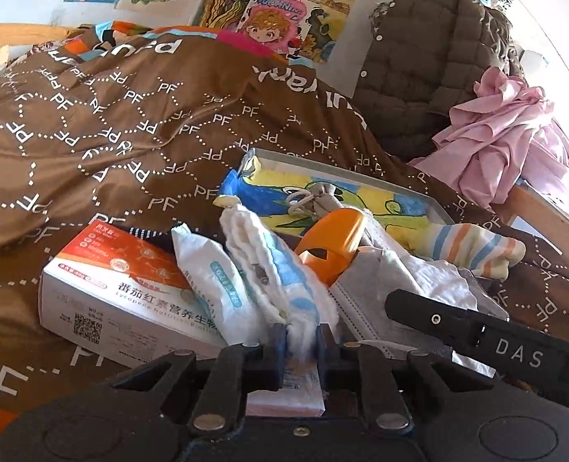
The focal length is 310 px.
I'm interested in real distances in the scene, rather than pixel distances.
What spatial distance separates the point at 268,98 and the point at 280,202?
0.301m

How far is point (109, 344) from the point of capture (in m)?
0.153

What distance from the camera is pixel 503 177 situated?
0.515 m

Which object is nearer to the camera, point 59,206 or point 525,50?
point 59,206

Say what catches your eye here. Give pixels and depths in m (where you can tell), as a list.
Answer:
- white packet (211,279): 0.169 m
- brown PF-patterned duvet (132,137)
- orange-and-white box (123,291): 0.156 m
- tray (353,187): 0.549 m
- pink garment (506,137): 0.522 m
- quilted jacket (431,66): 0.735 m

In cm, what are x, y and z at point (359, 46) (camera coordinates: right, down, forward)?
(28.9, -75.9, 108.0)

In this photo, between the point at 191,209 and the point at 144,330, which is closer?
the point at 144,330

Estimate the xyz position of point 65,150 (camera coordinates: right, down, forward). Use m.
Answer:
(-0.271, -0.105, 0.305)

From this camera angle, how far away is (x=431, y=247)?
1.283 ft

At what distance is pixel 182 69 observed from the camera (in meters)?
0.563

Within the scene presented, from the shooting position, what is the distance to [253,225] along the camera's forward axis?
190mm

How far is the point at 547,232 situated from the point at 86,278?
688mm

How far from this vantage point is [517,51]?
115.6cm

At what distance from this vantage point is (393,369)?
84 millimetres

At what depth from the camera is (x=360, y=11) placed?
0.996 meters

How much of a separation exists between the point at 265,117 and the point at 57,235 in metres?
0.478

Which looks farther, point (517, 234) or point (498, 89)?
point (498, 89)

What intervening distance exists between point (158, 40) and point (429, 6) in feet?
2.566
